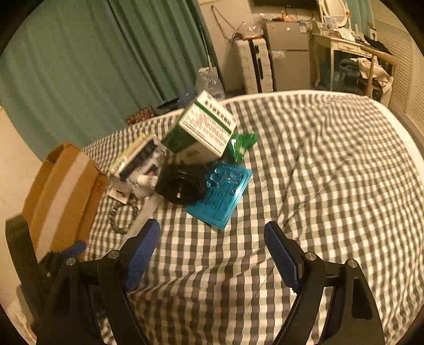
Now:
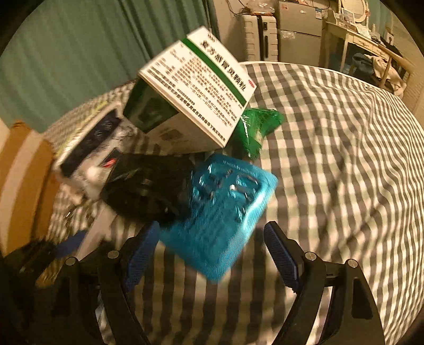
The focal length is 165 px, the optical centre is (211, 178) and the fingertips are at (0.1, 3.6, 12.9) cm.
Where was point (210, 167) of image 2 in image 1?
[215, 169]
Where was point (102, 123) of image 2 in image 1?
[146, 148]
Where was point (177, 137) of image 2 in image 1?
[195, 154]
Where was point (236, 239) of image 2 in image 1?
[231, 203]
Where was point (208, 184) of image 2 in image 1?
[215, 178]
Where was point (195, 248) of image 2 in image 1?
[209, 212]
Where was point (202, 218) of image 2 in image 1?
[212, 195]
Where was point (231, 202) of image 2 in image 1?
[227, 186]
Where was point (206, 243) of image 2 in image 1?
[215, 207]
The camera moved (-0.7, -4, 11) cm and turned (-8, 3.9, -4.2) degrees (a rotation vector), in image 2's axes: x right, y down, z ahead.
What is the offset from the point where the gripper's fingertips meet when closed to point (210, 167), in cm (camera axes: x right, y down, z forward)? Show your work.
Same point in image 1: (215, 169)
Lens distortion: small
Corrected for the turn = (215, 169) rotated by (8, -3.9, 4.2) degrees = (205, 145)
Shift in y = 145 - 167 = -22 px
Pixels from centre = 145 - 178 = -33 px
Depth = (focal length · move down - pixels from centre · move ahead) / shift = (165 · (-4) - (-33) · 11) / (-22) = (-660 - (-363)) / (-22) = -297 / (-22) = 13.5 cm
Right of the camera = (x - centre x) · depth / focal length = (210 - 211) · 13.5 / 165 = -0.1 cm
Down from the camera = (y - centre y) · depth / focal length = (167 - 178) · 13.5 / 165 = -0.9 cm
Offset = (right, down, depth) - fingertips = (-0.1, -0.9, 13.5) - (0.1, 3.6, 12.9) = (-0.2, -4.5, 0.6) cm
Is that point where the fingertips would close? no
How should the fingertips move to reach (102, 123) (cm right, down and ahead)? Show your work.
Same point in image 1: (146, 148)
Lens distortion: too large to triangulate
Depth ≈ 15.2 cm
Right of the camera ≈ -12.7 cm
Down from the camera ≈ -6.3 cm
Offset = (right, down, depth) - fingertips = (-12.7, -6.3, 15.2) - (0.1, 3.6, 12.9) = (-12.8, -9.9, 2.3) cm
Is that point where the fingertips would close? no
